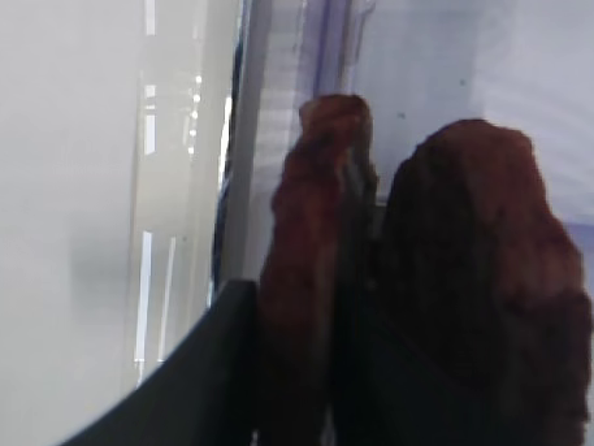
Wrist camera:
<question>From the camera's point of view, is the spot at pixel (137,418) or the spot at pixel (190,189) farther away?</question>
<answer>The spot at pixel (190,189).</answer>
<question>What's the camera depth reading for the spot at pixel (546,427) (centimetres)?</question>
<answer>About 10.4 centimetres.</answer>
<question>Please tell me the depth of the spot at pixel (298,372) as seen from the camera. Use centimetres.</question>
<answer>About 10.2 centimetres.</answer>
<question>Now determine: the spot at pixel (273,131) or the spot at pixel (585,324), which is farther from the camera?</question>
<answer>The spot at pixel (273,131).</answer>
